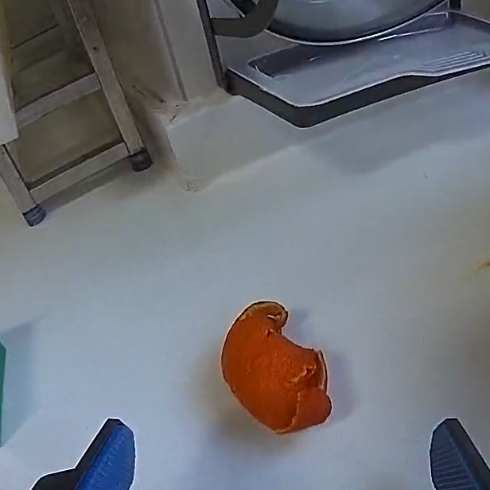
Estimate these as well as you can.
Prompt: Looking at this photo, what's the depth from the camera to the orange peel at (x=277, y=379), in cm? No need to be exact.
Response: ~14 cm

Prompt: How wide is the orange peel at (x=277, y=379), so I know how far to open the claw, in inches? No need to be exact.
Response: ~1 in

